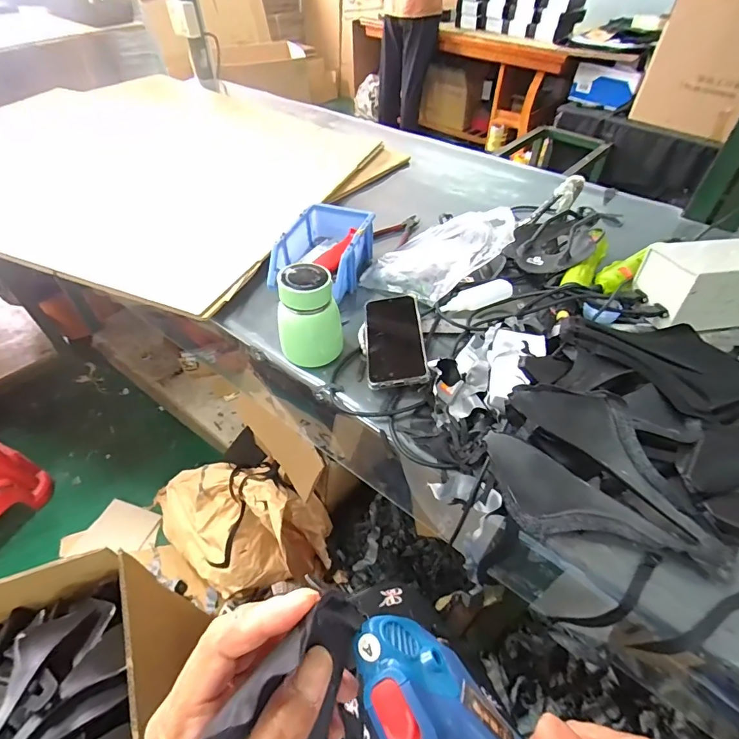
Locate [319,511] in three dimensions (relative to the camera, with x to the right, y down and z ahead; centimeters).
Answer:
(-12.3, 35.1, 104.6)

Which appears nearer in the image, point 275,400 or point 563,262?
point 563,262

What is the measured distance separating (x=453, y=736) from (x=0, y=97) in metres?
2.334

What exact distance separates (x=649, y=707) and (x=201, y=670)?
3.533 ft

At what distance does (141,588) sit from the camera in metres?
0.699

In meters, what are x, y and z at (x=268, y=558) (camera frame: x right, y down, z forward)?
(-0.259, 0.484, 1.089)

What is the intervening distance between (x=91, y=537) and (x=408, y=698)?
139.7 centimetres

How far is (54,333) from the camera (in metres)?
1.614

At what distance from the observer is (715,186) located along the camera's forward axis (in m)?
0.804

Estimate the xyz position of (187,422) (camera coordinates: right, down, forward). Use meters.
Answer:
(-0.607, 0.177, 1.414)

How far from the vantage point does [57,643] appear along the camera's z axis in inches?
23.22

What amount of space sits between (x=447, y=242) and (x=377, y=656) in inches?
22.26

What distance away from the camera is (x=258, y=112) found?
139.6cm

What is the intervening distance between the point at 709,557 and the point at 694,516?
38mm

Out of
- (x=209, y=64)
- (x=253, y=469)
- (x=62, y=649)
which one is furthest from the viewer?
(x=209, y=64)

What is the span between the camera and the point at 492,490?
44.0 centimetres

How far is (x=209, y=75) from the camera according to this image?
156.9 centimetres

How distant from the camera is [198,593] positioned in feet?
3.817

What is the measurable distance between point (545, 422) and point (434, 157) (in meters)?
0.885

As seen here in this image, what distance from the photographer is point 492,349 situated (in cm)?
55.5

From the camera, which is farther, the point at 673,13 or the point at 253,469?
the point at 673,13

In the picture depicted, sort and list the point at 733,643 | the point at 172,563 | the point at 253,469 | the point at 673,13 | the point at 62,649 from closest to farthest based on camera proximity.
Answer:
the point at 733,643, the point at 62,649, the point at 253,469, the point at 172,563, the point at 673,13
